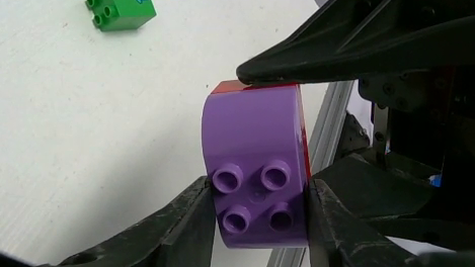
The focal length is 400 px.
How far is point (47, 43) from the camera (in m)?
0.30
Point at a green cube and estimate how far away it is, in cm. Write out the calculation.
Location: (120, 4)
Opposite edges: (86, 5), (152, 5)
Size in pixels = 152 - 86 = 66 px
Physical size ≈ 5.3 cm
Distance from the camera = focal length * physical size / size in pixels = 400 * 5.3 / 66 = 32.1 cm
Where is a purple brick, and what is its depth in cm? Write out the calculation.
Location: (255, 153)
Opposite edges: (252, 88), (258, 247)
Size in pixels = sqrt((258 - 252)^2 + (247 - 88)^2) = 159 px
Physical size ≈ 5.6 cm
Distance from the camera = focal length * physical size / size in pixels = 400 * 5.6 / 159 = 14.1 cm
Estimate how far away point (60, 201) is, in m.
0.28
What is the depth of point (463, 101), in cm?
17.8
